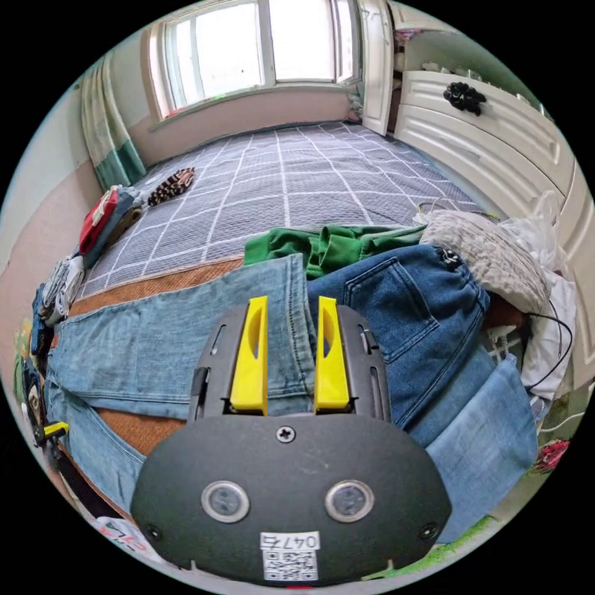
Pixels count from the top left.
Distance from camera to pixel (421, 231): does it exceed 20 centimetres?
=> yep
How far away does pixel (215, 264) sit from the point where this was shot in cm? Leave out the unit.
=> 44.8
Please compare pixel (202, 235) and pixel (290, 271) and say which is nearer to the camera.
=> pixel (290, 271)
Say which is more distant from the camera: pixel (300, 169) or pixel (215, 302).
=> pixel (300, 169)
